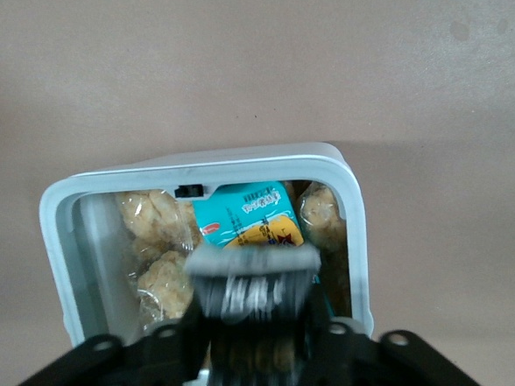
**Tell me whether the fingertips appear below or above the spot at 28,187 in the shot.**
below

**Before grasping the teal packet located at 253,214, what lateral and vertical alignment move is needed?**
0.3 centimeters to the left and 4.3 centimeters up

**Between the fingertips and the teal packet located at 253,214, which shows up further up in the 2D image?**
the teal packet located at 253,214

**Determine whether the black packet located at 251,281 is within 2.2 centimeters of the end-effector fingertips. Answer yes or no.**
no

